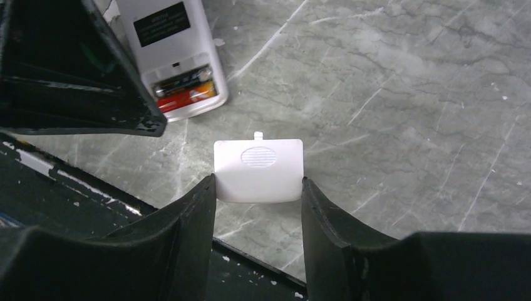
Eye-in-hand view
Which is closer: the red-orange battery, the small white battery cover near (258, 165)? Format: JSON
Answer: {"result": "small white battery cover"}
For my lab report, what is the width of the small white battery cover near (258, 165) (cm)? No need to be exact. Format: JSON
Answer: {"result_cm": 5}
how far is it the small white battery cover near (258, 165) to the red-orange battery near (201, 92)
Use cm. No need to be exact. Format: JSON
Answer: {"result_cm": 7}
